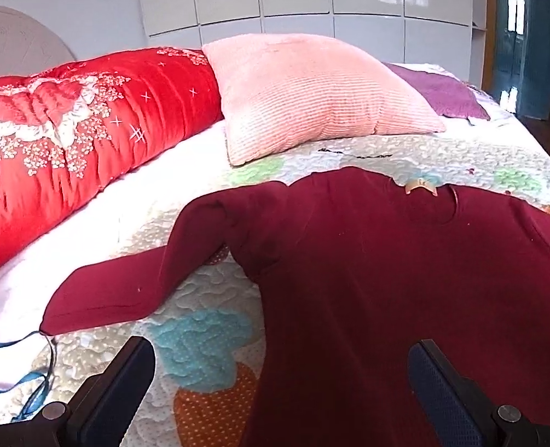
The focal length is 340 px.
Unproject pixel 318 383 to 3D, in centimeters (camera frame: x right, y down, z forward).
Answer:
(3.0, 11.2, 21.7)

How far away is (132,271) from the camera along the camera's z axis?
34.9 centimetres

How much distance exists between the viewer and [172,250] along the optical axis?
289mm

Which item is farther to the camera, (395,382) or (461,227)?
(461,227)

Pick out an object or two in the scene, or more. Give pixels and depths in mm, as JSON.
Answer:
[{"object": "pink pillow", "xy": [313, 95], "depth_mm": 520}, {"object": "dark red long-sleeved garment", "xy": [395, 314], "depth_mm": 271}, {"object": "quilted bed", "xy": [208, 401], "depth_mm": 228}, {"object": "red quilt", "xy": [28, 172], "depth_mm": 378}, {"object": "blue strap", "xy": [36, 395], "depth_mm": 221}]

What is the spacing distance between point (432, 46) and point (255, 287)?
2040mm

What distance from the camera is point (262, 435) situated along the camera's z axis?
0.618 feet

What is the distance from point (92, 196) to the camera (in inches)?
20.38

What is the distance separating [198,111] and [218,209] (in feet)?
1.49

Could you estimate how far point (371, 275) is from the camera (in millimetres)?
310

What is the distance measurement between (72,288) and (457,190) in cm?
50.5

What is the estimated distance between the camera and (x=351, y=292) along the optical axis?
0.963 ft

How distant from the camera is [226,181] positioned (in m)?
0.51

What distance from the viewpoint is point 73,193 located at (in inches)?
17.90

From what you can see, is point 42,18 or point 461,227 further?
point 42,18

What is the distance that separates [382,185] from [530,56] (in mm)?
3149

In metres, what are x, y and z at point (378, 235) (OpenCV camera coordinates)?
(0.114, 0.012, 0.358)

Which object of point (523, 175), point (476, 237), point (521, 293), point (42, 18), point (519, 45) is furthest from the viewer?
point (519, 45)
